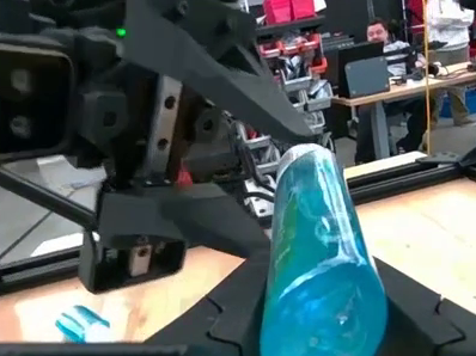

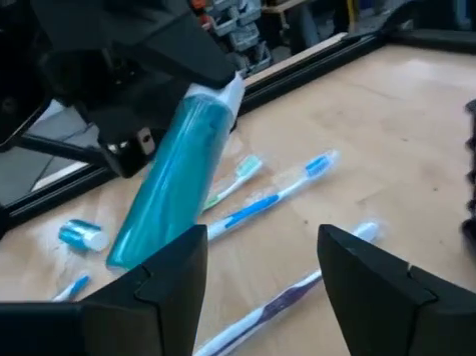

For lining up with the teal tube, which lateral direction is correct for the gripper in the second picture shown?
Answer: left
